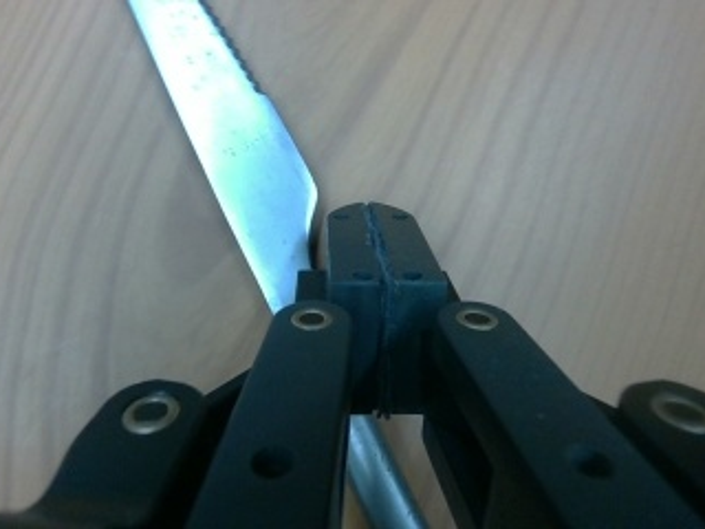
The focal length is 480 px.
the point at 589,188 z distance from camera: 5 in
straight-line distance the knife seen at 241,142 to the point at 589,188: 3 in
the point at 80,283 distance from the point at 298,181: 2 in
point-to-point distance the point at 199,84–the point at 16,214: 2 in
